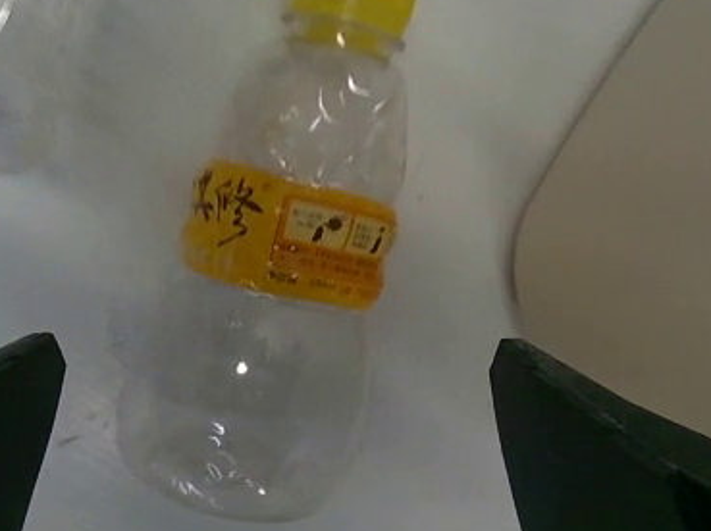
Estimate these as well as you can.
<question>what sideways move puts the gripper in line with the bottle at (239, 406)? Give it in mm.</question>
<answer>15 mm to the left</answer>
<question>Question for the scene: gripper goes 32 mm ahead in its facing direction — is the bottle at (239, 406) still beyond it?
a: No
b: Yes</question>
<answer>b</answer>
